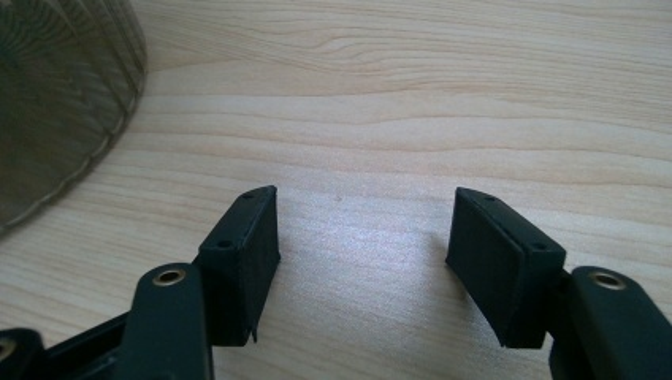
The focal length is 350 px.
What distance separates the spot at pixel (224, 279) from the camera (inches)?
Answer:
about 2.6 in
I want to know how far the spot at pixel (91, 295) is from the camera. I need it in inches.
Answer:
about 4.1 in
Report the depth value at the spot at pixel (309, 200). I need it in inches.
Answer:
about 4.7 in
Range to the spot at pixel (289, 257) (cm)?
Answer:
about 10.9 cm
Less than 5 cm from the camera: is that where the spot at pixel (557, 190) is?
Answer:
nope
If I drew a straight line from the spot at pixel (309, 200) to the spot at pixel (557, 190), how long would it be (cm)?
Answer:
about 8.8 cm
